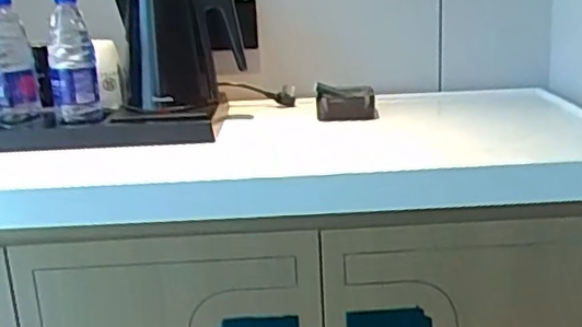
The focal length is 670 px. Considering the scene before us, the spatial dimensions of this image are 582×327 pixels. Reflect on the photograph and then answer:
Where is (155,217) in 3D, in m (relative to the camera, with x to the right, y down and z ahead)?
(-0.156, 0.062, 0.782)

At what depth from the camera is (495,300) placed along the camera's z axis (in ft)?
2.659

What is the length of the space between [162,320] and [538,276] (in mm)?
457

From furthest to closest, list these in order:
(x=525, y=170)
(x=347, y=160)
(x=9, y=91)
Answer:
1. (x=347, y=160)
2. (x=9, y=91)
3. (x=525, y=170)

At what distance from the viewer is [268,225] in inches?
30.79

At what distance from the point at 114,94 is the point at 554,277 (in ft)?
2.252

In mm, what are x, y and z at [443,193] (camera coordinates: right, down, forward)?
(176, 34, 768)

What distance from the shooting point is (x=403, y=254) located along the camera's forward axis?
0.791m

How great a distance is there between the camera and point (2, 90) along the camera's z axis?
37.28 inches

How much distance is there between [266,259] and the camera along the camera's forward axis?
789 mm

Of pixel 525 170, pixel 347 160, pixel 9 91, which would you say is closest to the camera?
pixel 525 170

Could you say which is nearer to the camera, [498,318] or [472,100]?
[498,318]

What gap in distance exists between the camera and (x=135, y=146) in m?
0.927

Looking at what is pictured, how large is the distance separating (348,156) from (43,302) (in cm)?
49.1

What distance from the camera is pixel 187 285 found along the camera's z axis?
80.3 cm

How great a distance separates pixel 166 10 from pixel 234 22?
0.342 ft

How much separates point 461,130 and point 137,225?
21.86 inches

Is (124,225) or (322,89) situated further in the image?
(322,89)

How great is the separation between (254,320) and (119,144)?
1.017 feet

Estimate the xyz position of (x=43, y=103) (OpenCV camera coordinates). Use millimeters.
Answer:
(-372, -91, 1022)

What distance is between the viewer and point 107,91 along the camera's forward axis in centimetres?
103.8

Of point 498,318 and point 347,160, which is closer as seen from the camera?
point 498,318

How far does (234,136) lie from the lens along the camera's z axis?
104.4 cm
